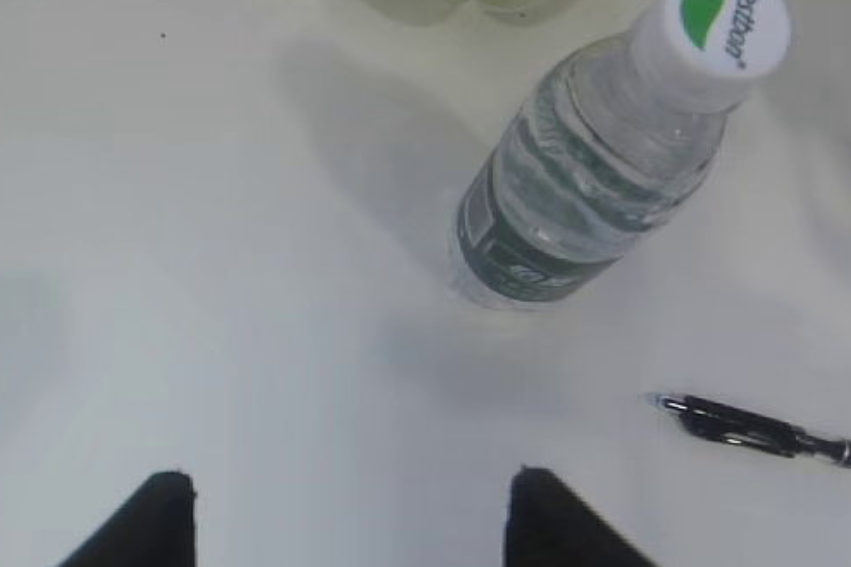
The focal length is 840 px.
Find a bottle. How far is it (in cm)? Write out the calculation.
Pixel: (612, 142)
Edges: (548, 74), (682, 200)
Apparent size = √((682 − 548)² + (200 − 74)²) = 184 px
Real size ≈ 5.3 cm
Depth = focal length × real size ÷ apparent size = 840 × 5.3 ÷ 184 = 24.2 cm
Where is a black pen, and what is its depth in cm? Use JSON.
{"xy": [710, 421], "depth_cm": 34.8}
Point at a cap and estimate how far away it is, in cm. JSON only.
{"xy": [715, 35], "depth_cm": 19.3}
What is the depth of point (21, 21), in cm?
36.5
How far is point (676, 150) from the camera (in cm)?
22.6
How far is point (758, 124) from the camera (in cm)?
39.2
